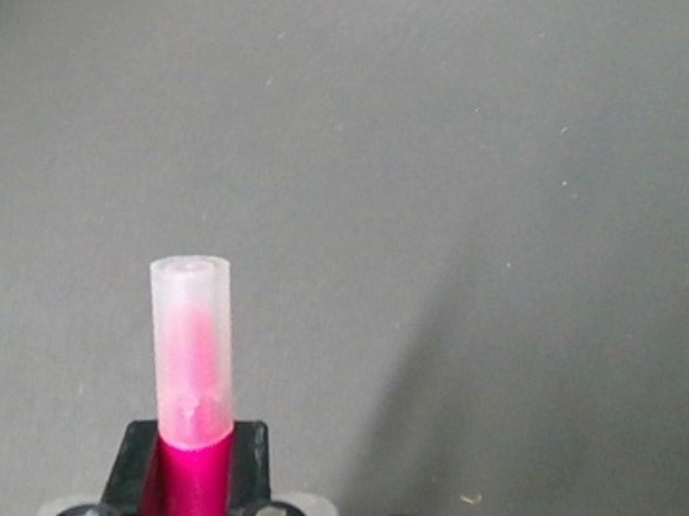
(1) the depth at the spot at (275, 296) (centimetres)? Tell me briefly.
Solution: Depth: 36.2 centimeters.
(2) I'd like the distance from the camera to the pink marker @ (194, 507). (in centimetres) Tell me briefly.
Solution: I'd estimate 14.7 centimeters.
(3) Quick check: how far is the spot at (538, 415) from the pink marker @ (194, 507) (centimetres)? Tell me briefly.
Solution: 24.0 centimeters or so.
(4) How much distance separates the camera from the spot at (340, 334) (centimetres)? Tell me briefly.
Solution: It's about 36.0 centimeters away.
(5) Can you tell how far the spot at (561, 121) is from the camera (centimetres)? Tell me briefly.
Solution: The camera is 38.6 centimeters from the spot at (561, 121).
